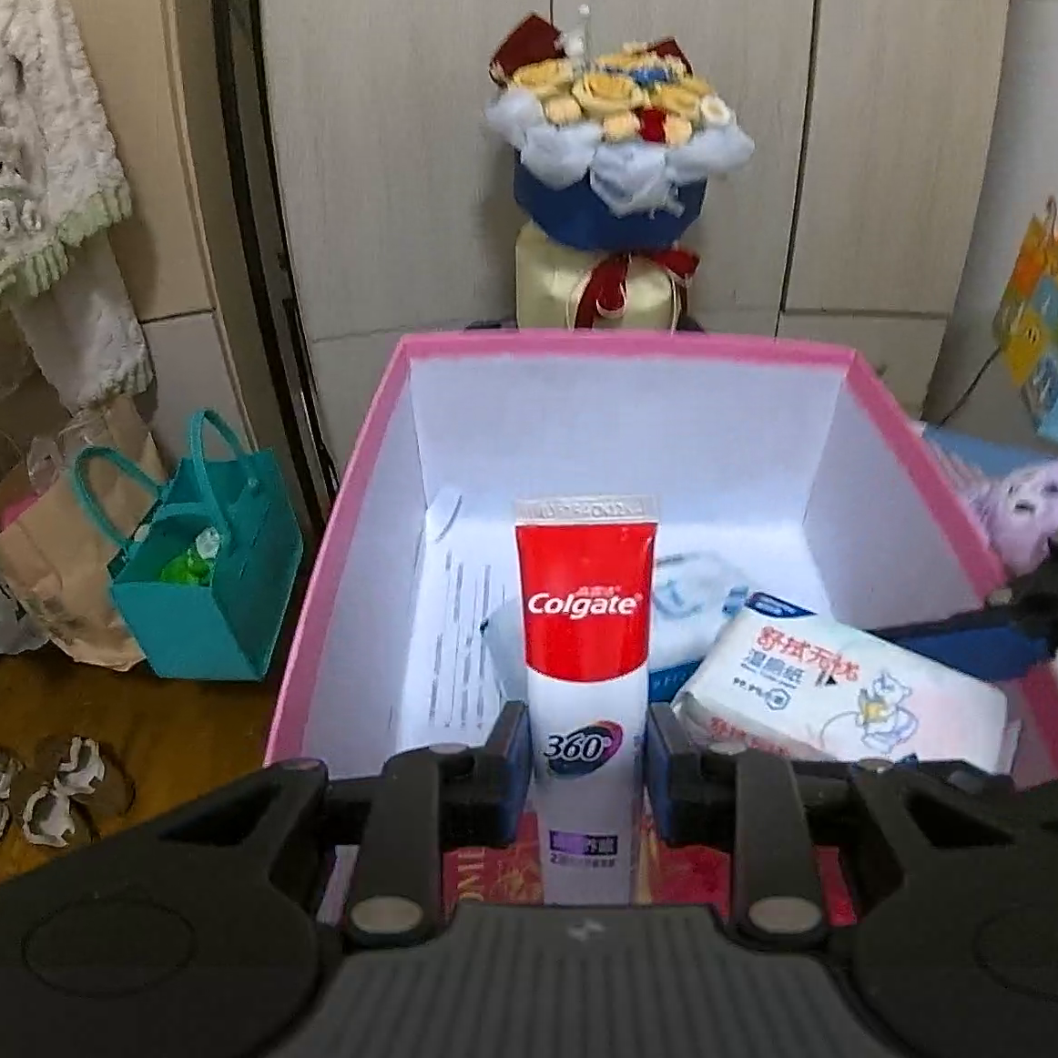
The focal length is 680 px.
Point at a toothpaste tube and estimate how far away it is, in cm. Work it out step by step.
Position in the image: (586, 551)
Edge pixels: (527, 700), (647, 700)
Size in the image = 647 - 527 = 120 px
Physical size ~ 2.7 cm
Depth = focal length * physical size / size in the image = 680 * 2.7 / 120 = 15.3 cm
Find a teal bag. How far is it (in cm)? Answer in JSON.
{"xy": [198, 633], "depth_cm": 77.8}
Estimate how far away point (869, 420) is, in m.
0.27
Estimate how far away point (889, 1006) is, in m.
0.04
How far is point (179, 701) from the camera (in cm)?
102.6
